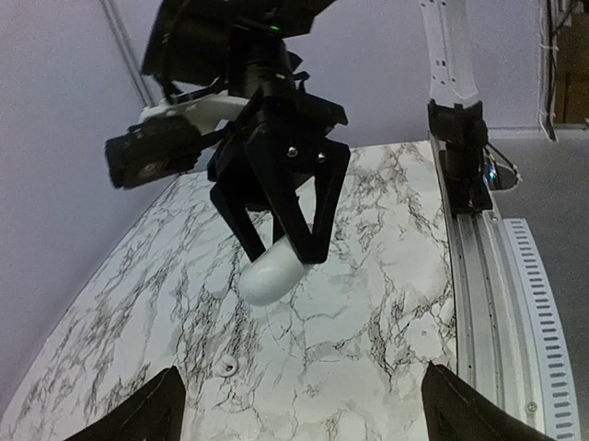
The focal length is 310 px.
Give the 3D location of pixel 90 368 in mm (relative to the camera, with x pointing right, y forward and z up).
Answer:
(-334, 382, -227)

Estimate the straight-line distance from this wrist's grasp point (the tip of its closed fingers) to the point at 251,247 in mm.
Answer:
126

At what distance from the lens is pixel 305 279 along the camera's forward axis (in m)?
0.42

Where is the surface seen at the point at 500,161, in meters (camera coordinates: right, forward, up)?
(0.379, 0.496, 0.124)

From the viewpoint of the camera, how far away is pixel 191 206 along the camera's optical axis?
697 mm

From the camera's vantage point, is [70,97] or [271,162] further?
[70,97]

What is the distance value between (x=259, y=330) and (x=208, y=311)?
95mm

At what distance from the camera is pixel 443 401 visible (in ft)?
0.25

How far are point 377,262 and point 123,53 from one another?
856mm

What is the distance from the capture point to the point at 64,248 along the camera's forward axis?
559 millimetres

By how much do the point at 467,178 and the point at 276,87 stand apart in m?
0.41

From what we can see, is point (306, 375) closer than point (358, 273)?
Yes

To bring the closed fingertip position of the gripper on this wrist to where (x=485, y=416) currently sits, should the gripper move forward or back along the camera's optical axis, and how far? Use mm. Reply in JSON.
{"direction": "back", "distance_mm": 36}

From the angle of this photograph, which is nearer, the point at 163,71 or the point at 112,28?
the point at 163,71

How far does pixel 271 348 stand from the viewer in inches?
13.68

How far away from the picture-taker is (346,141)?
74.5 cm

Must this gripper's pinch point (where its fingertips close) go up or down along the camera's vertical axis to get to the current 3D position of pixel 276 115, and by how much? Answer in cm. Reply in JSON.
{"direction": "up", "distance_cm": 11.9}

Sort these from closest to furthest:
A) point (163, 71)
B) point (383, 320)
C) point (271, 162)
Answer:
point (271, 162) < point (163, 71) < point (383, 320)

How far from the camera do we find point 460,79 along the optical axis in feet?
1.17

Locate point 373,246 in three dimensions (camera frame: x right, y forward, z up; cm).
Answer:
(10.3, 43.0, -2.8)

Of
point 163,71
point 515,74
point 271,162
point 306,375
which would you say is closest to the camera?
point 271,162

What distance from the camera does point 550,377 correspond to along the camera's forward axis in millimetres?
214

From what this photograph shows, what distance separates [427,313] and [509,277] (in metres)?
0.12

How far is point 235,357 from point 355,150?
51.0 centimetres

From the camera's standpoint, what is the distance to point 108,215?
0.68m

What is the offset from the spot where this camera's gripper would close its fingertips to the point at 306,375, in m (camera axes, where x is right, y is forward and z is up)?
(0.006, 0.215, -0.107)

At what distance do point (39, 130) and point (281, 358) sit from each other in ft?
2.22
